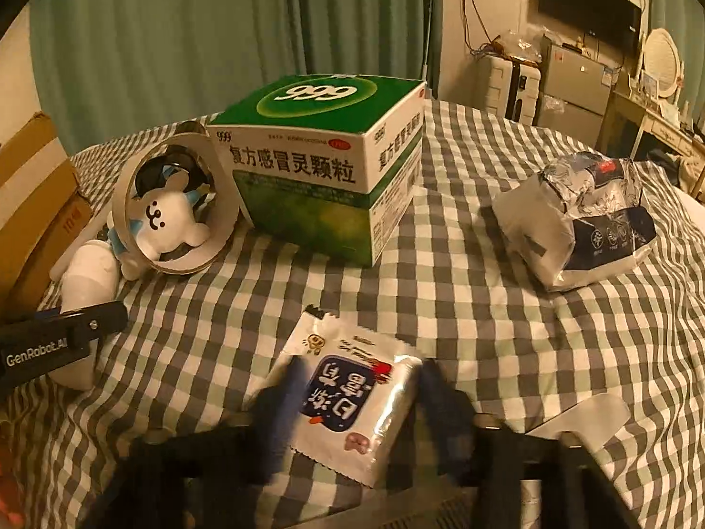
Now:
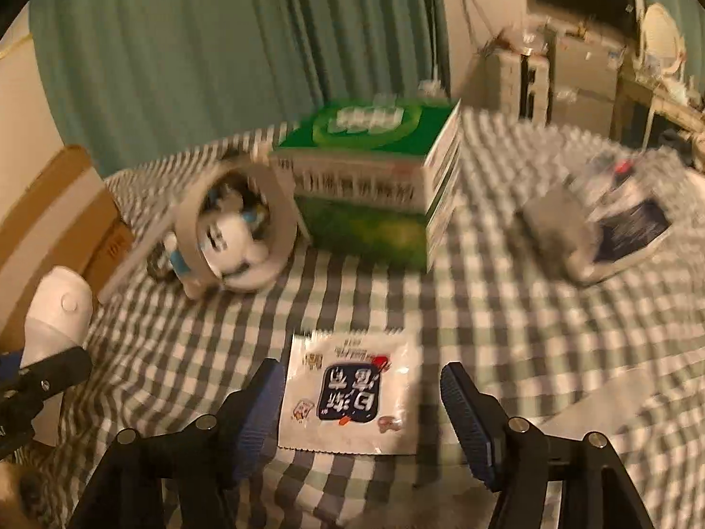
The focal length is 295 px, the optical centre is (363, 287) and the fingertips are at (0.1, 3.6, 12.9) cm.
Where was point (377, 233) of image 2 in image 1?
[319, 219]
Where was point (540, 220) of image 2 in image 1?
[508, 215]
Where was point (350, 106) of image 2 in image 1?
[304, 81]
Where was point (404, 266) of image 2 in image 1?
[346, 258]
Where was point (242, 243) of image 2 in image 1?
[182, 224]
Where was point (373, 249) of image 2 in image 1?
[315, 237]
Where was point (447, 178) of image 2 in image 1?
[401, 162]
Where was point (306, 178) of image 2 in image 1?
[244, 153]
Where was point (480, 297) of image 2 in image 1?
[431, 299]
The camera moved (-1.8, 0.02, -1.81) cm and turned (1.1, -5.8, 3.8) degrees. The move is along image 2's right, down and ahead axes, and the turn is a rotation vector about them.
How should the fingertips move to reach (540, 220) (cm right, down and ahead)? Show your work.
Same point in image 1: (508, 215)
Lens distortion: too large to triangulate
Estimated depth ≈ 15.1 cm
Right of the camera ≈ 10.7 cm
Down from the camera ≈ -4.1 cm
From the fingertips = (right, down, depth) − fingertips = (10.7, -4.1, 15.1) − (0.1, 3.6, 12.9) = (10.6, -7.7, 2.2) cm
Would the fingertips close on that exact spot? no
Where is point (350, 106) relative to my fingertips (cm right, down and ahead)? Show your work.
Same point in image 1: (304, 81)
Lens distortion: too large to triangulate
Estimated depth ≈ 15.4 cm
Right of the camera ≈ -0.8 cm
Down from the camera ≈ -11.0 cm
From the fingertips = (right, down, depth) − fingertips = (-0.8, -11.0, 15.4) − (0.1, 3.6, 12.9) = (-0.9, -14.6, 2.5) cm
Would the fingertips close on that exact spot? no
